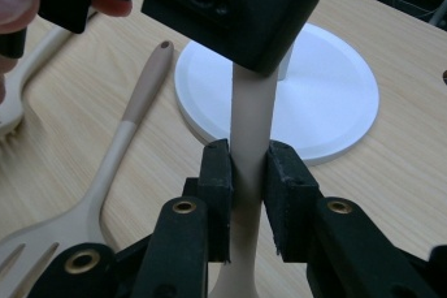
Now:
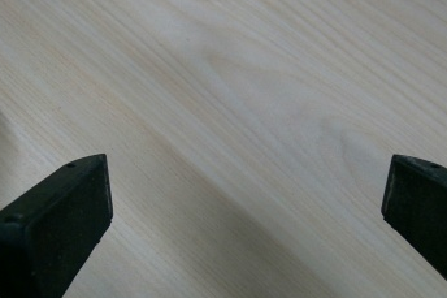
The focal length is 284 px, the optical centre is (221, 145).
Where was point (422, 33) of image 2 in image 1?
[438, 207]
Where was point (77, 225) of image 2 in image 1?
on the gripper
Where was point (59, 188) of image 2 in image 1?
on the gripper
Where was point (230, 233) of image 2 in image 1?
out of view
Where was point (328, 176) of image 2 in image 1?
out of view
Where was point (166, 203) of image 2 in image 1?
out of view
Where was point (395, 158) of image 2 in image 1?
on the gripper
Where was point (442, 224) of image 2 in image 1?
on the gripper
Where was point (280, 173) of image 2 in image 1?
out of view
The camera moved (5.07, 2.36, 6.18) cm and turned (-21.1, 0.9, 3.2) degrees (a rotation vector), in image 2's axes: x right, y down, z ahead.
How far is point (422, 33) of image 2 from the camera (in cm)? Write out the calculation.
Same point in image 1: (438, 207)
Lens distortion: small
Without the rotation = (438, 207) rotated by (21.1, -0.9, -3.2) degrees = (430, 89)
Shift in y = 89 - 33 = 56 px
Pixels from centre = 89 - 145 = -56 px
Depth = (focal length * move down - pixels from centre * move ahead) / shift = (284 * 2.36 - (-56) * 6.18) / 56 = (670.24 - (-346.08)) / 56 = 1016.32 / 56 = 18.1 cm
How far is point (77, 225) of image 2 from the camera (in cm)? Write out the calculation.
Same point in image 1: it moves with the camera, so can't triangulate
Depth by eye: about 7.2 cm
